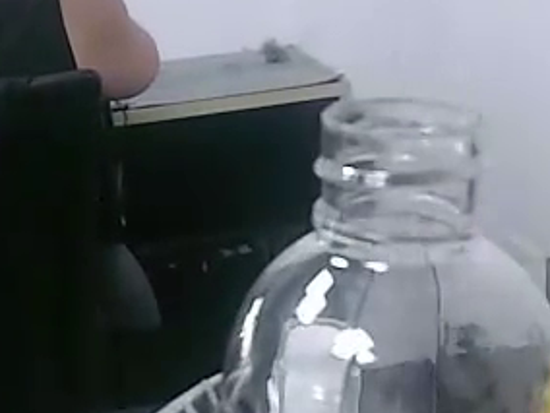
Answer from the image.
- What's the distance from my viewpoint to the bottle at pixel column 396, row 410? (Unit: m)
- roughly 0.10 m
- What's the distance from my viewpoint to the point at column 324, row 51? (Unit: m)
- roughly 1.76 m
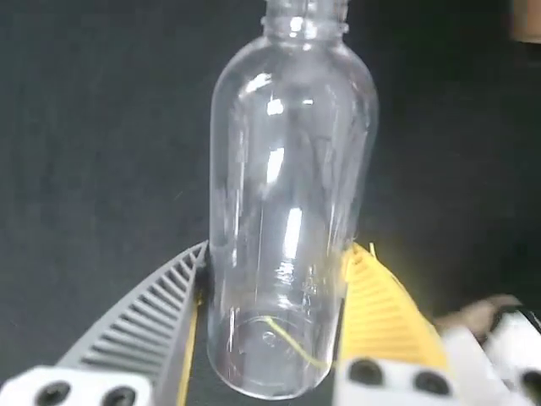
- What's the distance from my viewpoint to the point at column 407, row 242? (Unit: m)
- roughly 0.21 m
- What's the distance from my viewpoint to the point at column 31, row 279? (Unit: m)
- roughly 0.23 m
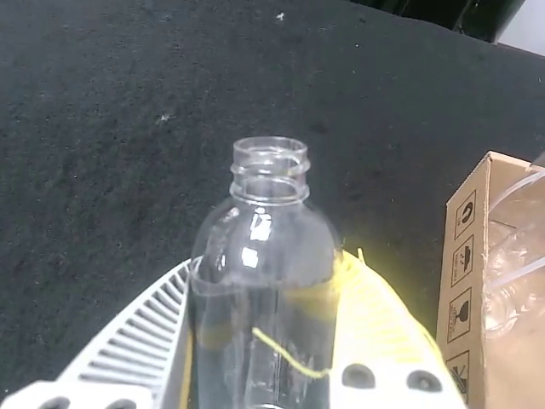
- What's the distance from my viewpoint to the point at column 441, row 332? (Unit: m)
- roughly 0.21 m
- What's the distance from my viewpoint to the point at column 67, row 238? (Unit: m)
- roughly 0.23 m
